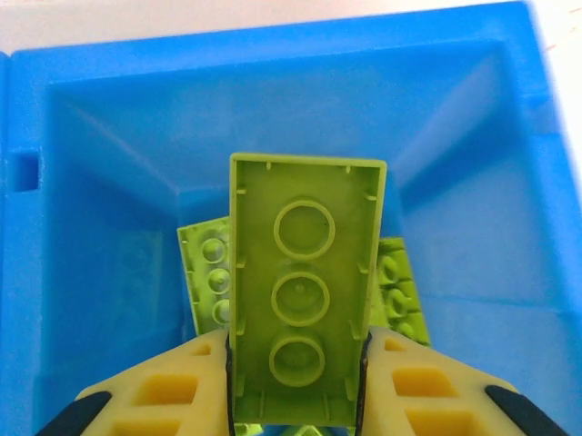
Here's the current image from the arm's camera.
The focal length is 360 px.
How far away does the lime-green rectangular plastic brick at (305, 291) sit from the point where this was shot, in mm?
Maybe 79 millimetres.
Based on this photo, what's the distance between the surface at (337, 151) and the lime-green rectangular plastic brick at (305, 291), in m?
They're about 0.100 metres apart.
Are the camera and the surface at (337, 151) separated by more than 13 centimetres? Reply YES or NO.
YES
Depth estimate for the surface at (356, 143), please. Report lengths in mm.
Roughly 159 millimetres.
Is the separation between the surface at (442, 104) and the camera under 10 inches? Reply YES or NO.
YES
